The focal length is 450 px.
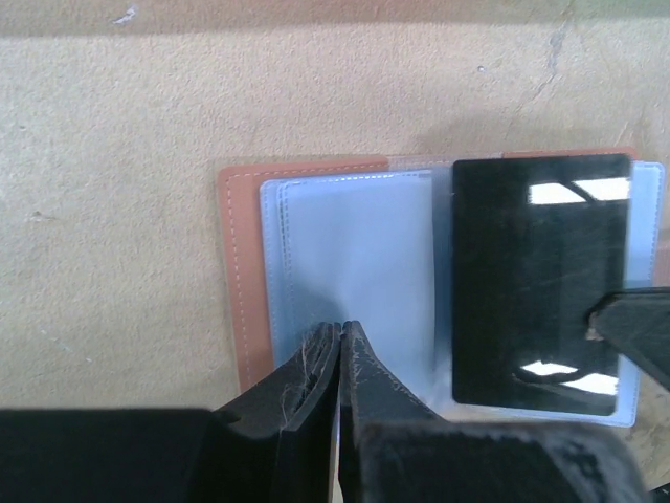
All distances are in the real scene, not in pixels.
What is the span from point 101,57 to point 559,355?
6.60 inches

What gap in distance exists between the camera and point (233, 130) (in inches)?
5.59

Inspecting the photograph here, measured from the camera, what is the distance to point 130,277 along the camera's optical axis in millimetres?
141

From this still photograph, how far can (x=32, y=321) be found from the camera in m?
0.135

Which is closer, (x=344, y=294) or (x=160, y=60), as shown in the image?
(x=160, y=60)

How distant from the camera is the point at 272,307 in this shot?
0.152 m

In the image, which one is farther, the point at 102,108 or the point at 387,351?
the point at 387,351

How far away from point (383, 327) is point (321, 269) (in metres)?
0.032

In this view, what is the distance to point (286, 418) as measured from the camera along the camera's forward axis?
2.81 inches

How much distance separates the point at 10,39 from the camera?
0.122 meters

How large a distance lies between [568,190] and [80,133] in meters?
0.149

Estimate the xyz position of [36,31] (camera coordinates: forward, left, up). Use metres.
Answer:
(0.123, 0.078, 0.058)

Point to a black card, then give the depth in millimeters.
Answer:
(539, 272), 147 millimeters

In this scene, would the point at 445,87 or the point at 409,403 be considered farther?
the point at 445,87

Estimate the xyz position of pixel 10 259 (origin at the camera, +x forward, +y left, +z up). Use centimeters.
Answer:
(13.1, 9.1, -0.2)

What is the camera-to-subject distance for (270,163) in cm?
14.7

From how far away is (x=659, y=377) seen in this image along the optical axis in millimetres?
129

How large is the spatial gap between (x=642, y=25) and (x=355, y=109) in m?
0.135
